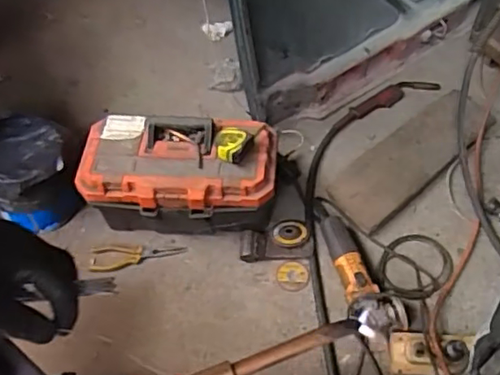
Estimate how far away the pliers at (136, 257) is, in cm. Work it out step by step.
Opposite edges: (88, 269), (185, 247)
True size across the view ≈ 21.2 cm
Apparent size = √((185 - 88)² + (269 - 247)²) = 99 px
Focal length ≈ 570 px
Distance from the camera = focal length × true size / apparent size = 570 × 21.2 / 99 = 122.1 cm
